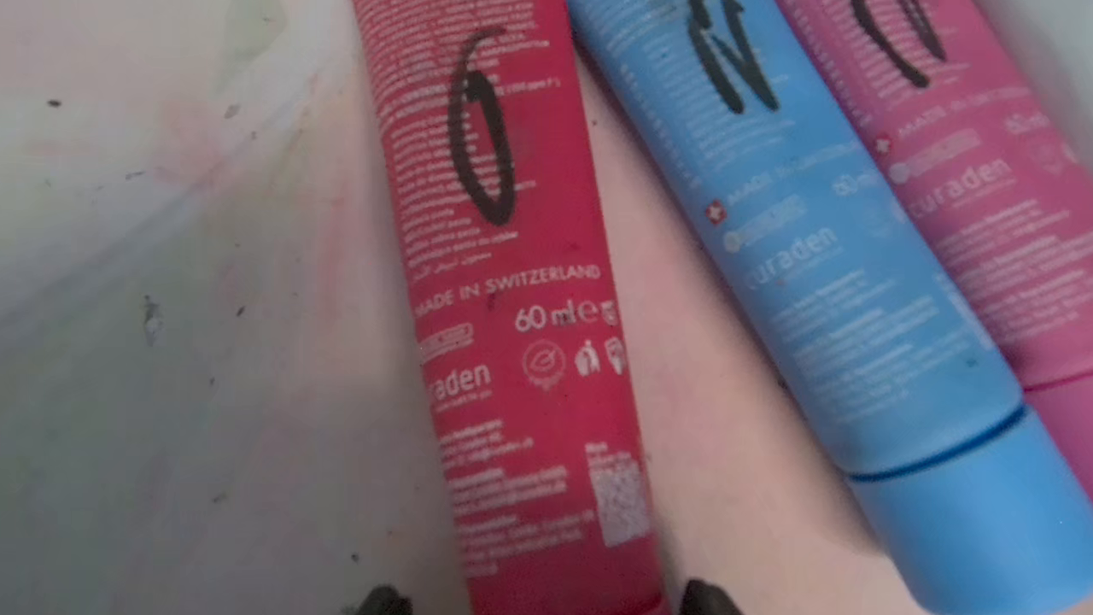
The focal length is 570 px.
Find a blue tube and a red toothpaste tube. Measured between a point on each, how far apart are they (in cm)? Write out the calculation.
Blue tube: pixel (789, 215), depth ≈ 9.6 cm
Red toothpaste tube: pixel (516, 296), depth ≈ 8.9 cm
Gap across the image ≈ 4.7 cm
Depth gap = 9.6 - 8.9 = 0.7 cm
Total distance = √(gap across the image² + depth gap²) = √(4.7² + 0.7²) = 4.8 cm
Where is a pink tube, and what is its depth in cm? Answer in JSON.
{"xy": [986, 162], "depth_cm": 9.8}
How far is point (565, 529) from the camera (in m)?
0.08
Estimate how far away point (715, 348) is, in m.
0.11
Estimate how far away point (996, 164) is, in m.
0.10
